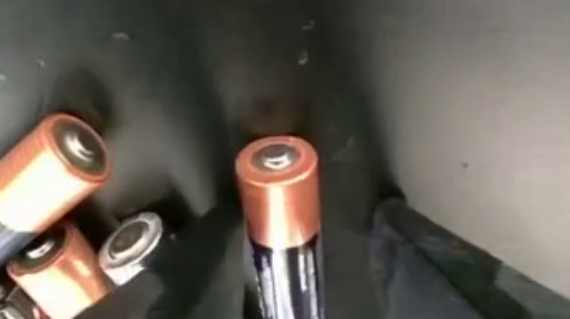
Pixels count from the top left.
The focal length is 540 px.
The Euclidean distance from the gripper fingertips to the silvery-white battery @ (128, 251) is 0.03 meters.
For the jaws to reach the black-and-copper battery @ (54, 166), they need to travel 0.04 meters to the left, 0.02 meters up and 0.02 meters back.
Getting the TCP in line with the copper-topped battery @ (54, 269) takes 0.04 meters to the left and 0.00 meters down.
